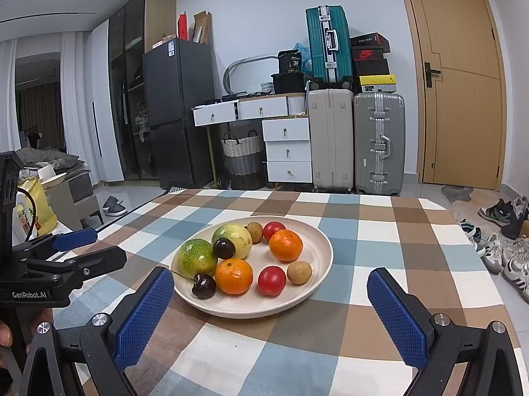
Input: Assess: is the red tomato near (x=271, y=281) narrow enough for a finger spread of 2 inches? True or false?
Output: true
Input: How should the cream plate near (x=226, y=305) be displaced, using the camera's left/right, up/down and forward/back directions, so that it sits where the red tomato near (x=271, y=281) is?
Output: 2.0 inches right / 1.2 inches up / 0.0 inches back
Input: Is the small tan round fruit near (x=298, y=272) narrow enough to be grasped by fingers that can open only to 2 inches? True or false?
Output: true
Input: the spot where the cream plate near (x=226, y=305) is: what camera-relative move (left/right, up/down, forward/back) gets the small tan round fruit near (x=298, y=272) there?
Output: 3.3 inches left / 1.4 inches down / 0.7 inches back
